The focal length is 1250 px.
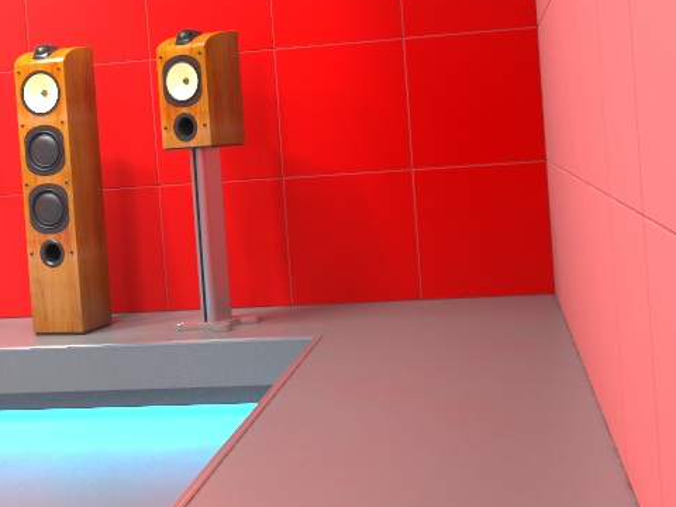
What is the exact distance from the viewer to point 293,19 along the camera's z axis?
4771 mm

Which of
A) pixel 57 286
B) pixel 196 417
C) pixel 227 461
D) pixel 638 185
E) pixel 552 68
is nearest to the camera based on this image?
pixel 638 185

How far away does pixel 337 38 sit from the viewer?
4.76 m

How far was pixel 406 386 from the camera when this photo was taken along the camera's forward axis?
3207 millimetres

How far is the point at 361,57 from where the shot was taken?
15.6 feet

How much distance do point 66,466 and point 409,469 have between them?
1.50 meters

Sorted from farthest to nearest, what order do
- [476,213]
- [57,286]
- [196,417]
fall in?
[476,213] > [57,286] > [196,417]

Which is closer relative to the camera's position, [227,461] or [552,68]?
[227,461]

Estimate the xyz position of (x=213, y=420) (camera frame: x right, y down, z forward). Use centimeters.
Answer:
(-41, 54, 410)

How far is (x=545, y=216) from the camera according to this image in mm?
4732

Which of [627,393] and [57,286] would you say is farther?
[57,286]

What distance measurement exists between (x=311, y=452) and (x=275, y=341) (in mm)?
1515

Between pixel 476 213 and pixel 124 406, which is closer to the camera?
pixel 124 406

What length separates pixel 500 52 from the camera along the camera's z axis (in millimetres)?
4690

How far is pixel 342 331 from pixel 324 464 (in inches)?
65.8

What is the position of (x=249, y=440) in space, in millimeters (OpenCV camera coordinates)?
(-192, 402, 2728)

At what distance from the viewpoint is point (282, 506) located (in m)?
2.23

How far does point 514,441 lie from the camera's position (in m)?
2.59

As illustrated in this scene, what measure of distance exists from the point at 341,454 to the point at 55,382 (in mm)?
1894

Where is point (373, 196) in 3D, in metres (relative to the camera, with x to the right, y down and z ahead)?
(0.14, -0.22, 4.80)

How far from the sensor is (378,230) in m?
4.81

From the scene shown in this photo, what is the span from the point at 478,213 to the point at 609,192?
252 cm

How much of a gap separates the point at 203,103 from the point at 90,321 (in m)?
0.91
